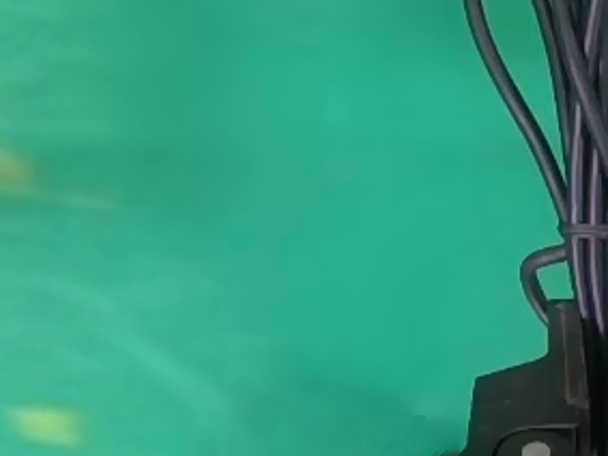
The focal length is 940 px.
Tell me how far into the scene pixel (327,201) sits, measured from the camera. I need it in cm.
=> Looks like 32.5 cm.
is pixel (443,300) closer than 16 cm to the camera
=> nope
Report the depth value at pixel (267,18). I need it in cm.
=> It's about 31.6 cm away.
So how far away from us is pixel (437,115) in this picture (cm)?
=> About 33.2 cm from the camera.
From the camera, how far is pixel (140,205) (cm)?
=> It's 31.1 cm away.
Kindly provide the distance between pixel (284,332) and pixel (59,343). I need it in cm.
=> Around 6.8 cm, point to point.
